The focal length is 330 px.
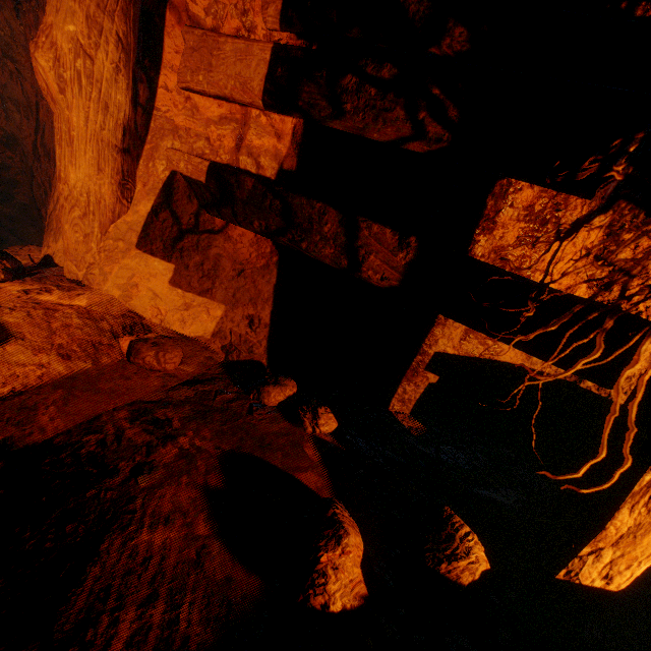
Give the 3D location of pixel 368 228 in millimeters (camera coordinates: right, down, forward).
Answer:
(178, -399, 1338)

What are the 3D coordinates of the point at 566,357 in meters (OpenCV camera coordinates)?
(0.84, 0.11, 1.13)

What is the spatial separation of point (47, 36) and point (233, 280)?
126 cm

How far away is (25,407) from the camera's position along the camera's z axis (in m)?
1.22

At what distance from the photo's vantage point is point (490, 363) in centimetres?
187

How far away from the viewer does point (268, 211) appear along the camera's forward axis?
5.04 feet

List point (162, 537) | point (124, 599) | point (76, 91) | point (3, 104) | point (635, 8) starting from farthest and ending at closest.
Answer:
1. point (3, 104)
2. point (76, 91)
3. point (635, 8)
4. point (162, 537)
5. point (124, 599)

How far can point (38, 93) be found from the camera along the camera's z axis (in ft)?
9.67

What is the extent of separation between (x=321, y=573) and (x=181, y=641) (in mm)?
383

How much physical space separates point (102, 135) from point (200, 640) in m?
2.03

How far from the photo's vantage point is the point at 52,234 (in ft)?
7.27

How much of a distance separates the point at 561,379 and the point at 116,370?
7.34 feet

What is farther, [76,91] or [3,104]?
[3,104]

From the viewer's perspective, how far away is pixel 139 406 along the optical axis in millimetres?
1448

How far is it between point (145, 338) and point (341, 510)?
46.2 inches

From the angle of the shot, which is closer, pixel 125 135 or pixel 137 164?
pixel 125 135

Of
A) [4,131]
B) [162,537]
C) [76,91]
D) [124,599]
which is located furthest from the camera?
[4,131]

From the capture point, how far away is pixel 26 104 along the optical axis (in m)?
3.12

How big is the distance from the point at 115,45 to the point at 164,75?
9.4 inches

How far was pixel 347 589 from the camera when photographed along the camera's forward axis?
95 centimetres

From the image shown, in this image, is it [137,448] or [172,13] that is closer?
[137,448]

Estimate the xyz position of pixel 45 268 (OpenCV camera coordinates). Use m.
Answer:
(-1.77, -0.36, 2.06)

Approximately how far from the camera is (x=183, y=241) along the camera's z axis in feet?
5.72
